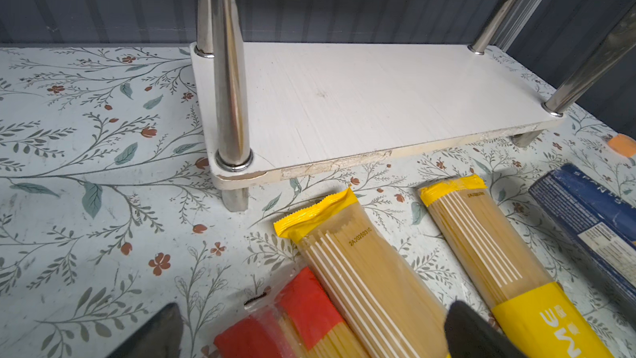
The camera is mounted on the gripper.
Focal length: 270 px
**The spaghetti box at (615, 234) closer than 0.1 metres to the fingertips?**
No.

